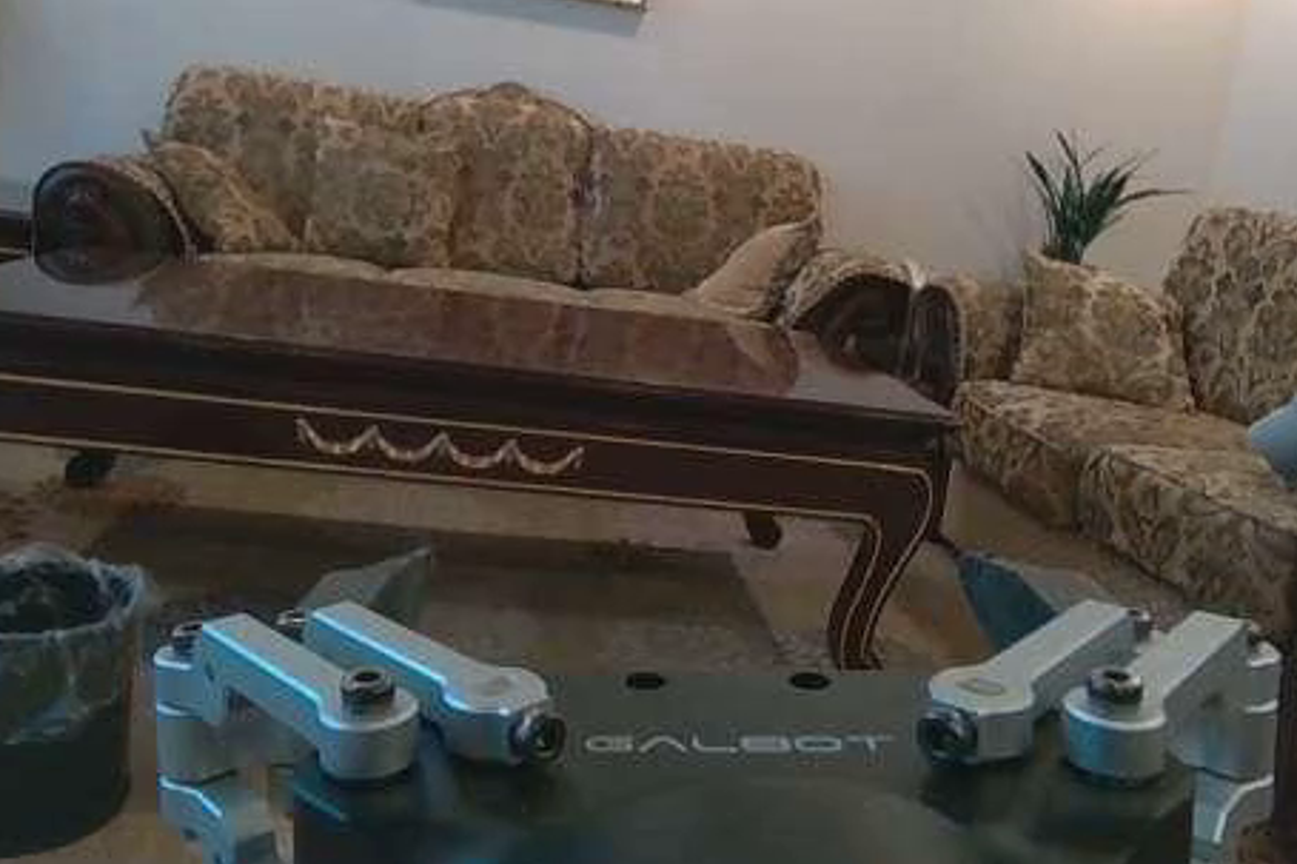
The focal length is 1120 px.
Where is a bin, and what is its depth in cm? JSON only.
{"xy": [21, 697], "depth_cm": 120.6}
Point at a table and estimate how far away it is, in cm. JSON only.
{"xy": [406, 380], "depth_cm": 174.4}
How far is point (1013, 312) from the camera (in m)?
2.768
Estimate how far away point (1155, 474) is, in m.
1.908
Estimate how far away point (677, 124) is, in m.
3.830
